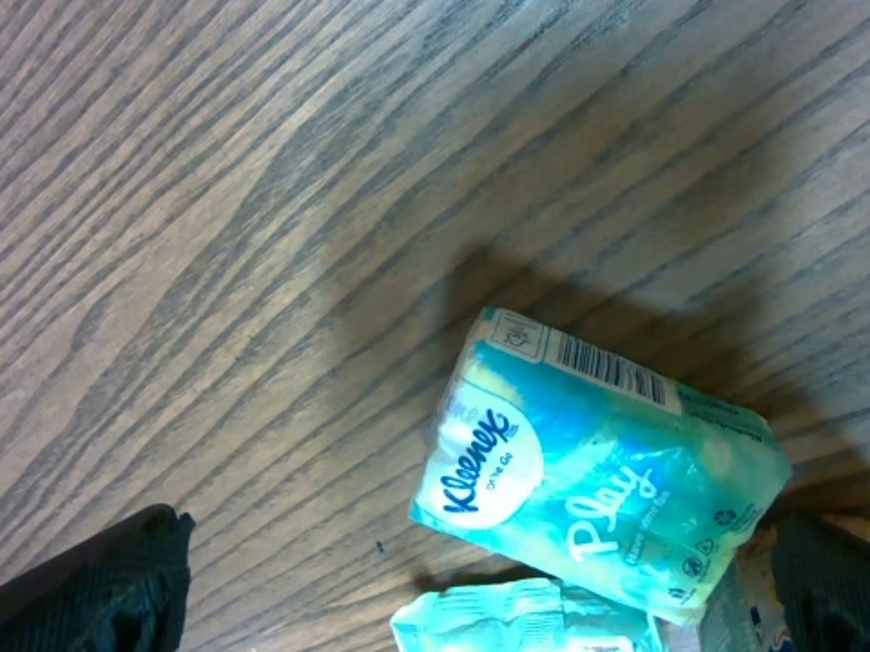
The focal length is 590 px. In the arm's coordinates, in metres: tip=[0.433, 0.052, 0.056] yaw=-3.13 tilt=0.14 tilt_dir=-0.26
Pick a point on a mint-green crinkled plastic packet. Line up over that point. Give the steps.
Mint-green crinkled plastic packet: pixel (602, 473)
Going straight down, the gripper lands at: (516, 425)
Error right in the image ~ 0.019 m
Error up in the image ~ -0.010 m
Image right, in the arm's axes = (cos(yaw), sin(yaw)) = (cos(-3.13), sin(-3.13)) = (-1.000, -0.012)
Image up, in the arm's axes = (-sin(yaw), cos(yaw)) = (0.012, -1.000)
Move = error right * image right + error up * image up = 0.019 * (-1.000, -0.012) + (-0.010) * (0.012, -1.000) = (-0.019, 0.010) m
New position = tip + move = (0.433, 0.052) + (-0.019, 0.010) = (0.414, 0.062) m
Length of the move = sqrt((-0.019)**2 + 0.010**2) = 0.021 m
Lined up before moving (within 0.02 m)? 0.021 >= 0.02, so no
